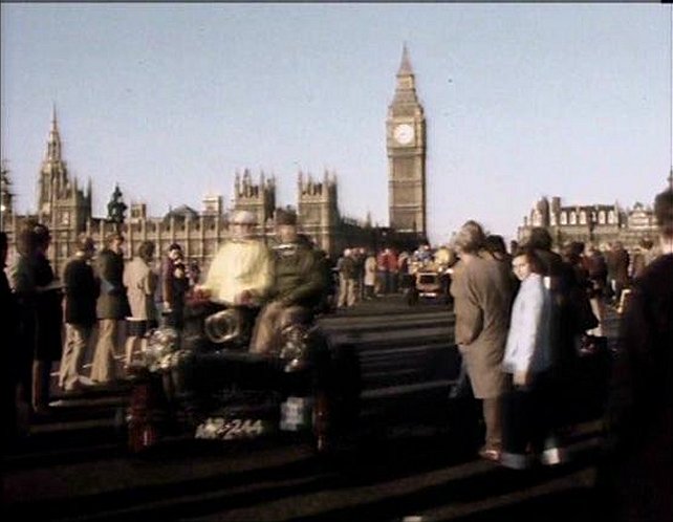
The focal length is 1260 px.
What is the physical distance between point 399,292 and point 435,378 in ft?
101

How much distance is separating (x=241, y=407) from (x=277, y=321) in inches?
23.5

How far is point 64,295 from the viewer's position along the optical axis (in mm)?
11398

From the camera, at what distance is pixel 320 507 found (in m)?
6.55

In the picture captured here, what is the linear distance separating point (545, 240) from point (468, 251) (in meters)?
1.41

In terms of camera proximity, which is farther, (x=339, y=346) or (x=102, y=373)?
(x=102, y=373)

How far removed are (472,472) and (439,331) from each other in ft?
40.9

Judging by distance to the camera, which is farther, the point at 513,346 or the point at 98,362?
the point at 98,362

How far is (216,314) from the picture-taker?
8.23m

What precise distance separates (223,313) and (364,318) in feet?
54.6

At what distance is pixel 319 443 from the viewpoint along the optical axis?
803cm

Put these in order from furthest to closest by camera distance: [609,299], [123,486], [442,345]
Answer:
[609,299] → [442,345] → [123,486]

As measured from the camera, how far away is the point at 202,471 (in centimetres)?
759

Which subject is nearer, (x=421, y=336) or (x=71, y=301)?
(x=71, y=301)

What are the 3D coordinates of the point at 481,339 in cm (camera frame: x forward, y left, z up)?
(800, -92, -49)

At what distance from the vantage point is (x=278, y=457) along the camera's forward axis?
814cm

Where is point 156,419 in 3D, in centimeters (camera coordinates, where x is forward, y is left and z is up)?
(788, 112, -99)

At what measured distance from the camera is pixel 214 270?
8414 millimetres

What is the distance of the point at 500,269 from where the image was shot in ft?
26.7

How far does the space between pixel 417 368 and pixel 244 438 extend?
570 centimetres

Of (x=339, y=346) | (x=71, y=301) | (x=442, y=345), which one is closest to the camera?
(x=339, y=346)

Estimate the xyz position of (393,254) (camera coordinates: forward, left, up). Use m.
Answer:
(42.09, -1.91, 0.23)

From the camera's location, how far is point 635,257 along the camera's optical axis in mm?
19953
